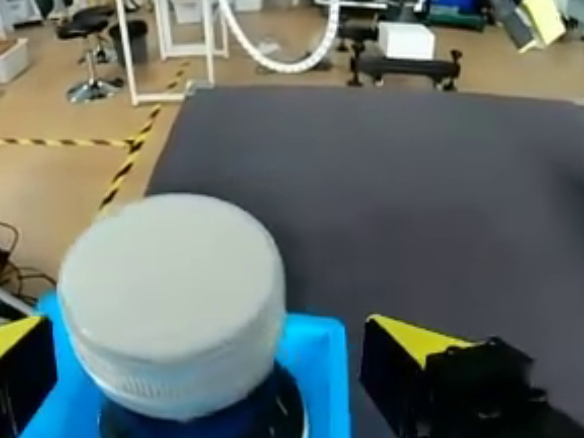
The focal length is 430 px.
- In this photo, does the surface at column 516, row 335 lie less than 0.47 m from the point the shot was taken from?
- Yes
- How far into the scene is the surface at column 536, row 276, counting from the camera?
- 0.34 m
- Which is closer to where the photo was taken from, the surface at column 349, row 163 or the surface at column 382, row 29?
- The surface at column 349, row 163
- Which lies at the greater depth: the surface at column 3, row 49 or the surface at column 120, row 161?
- The surface at column 3, row 49
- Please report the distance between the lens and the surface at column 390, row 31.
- 2.22 m
